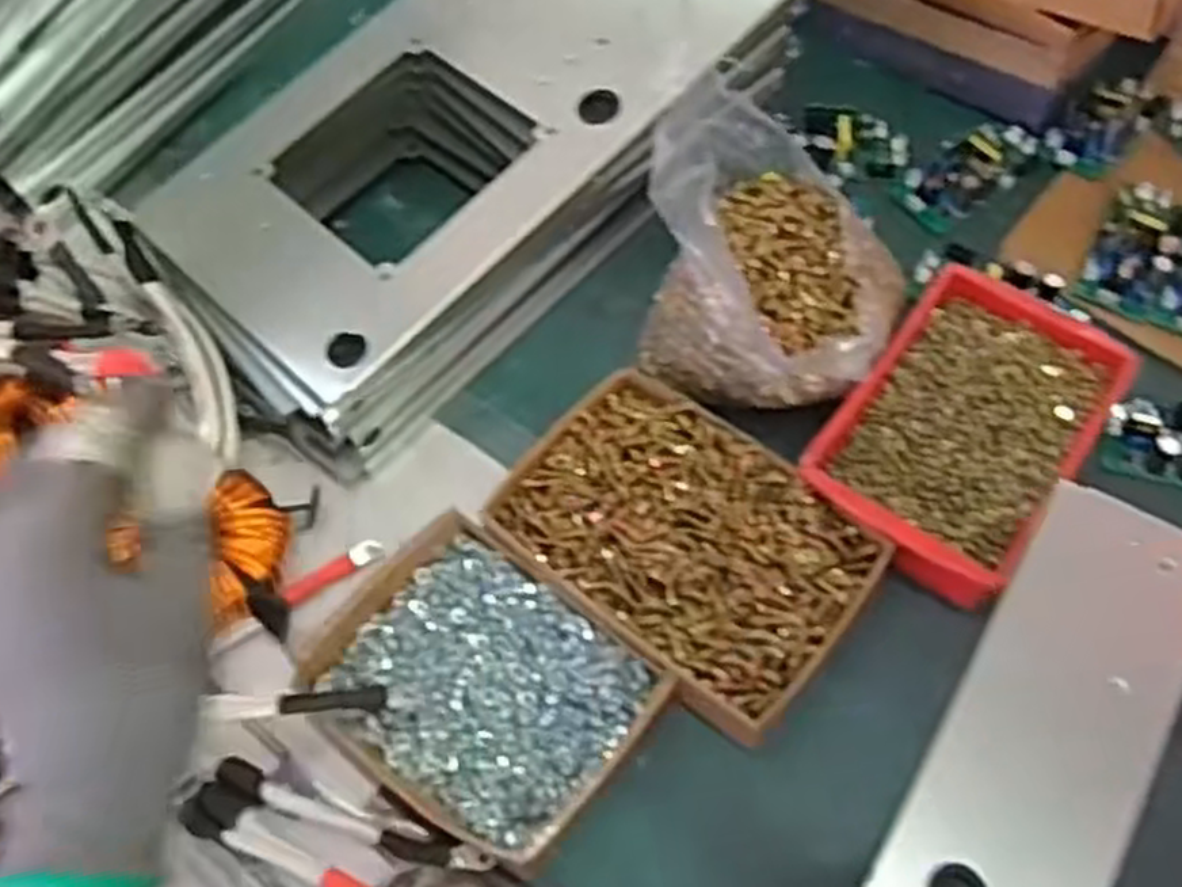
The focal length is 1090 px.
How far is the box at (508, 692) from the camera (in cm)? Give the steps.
Opposite edges: (356, 592), (597, 792)
Actual size: about 18.1 cm
Size in pixels = sqrt((597 - 356)^2 + (792 - 592)^2) = 313 px
Depth = focal length * actual size / size in pixels = 1090 * 18.1 / 313 = 63.0 cm
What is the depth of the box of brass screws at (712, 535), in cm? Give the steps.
Opposite edges: (544, 433), (824, 662)
Actual size: about 21.7 cm
Size in pixels = sqrt((824 - 544)^2 + (662 - 433)^2) = 362 px
Depth = focal length * actual size / size in pixels = 1090 * 21.7 / 362 = 65.3 cm
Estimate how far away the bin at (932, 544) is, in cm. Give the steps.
Opposite edges: (1065, 314), (901, 572)
Actual size: about 19.0 cm
Size in pixels = sqrt((1065 - 901)^2 + (572 - 314)^2) = 306 px
Depth = focal length * actual size / size in pixels = 1090 * 19.0 / 306 = 67.7 cm
